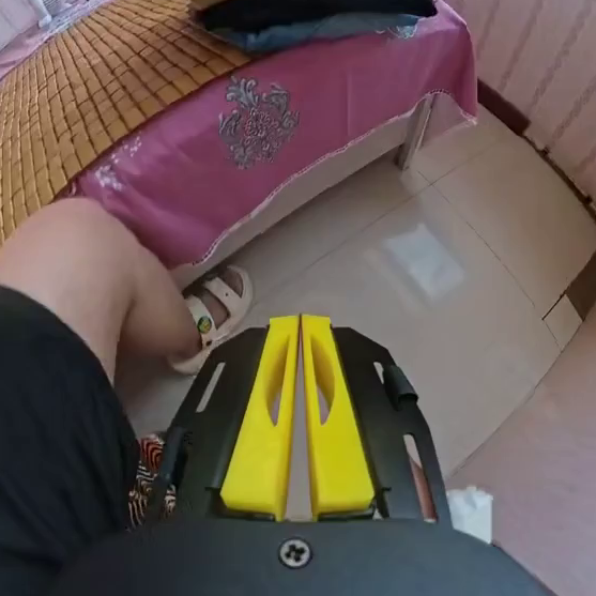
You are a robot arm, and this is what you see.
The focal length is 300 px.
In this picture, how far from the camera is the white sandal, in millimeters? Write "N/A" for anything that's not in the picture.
Somewhere near 795 mm.
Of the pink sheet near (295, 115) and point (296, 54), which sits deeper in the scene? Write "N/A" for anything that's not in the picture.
Farther: the pink sheet near (295, 115)
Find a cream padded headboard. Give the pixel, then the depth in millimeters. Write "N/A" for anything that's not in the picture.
N/A
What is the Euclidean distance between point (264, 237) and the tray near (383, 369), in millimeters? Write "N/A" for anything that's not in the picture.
N/A
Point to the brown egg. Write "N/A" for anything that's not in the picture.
N/A
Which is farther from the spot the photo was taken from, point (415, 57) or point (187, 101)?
Farther: point (415, 57)
